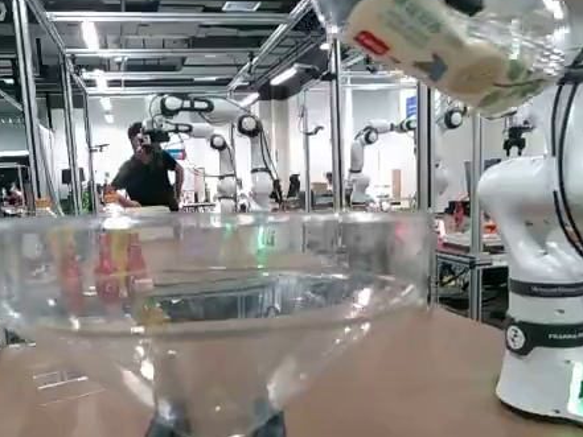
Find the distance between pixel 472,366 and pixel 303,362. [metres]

0.995 metres.

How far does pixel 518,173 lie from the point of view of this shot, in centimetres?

77.4 centimetres.

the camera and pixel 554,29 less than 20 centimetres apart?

No.

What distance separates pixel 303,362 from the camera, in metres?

0.109 metres.

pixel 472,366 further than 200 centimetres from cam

No.

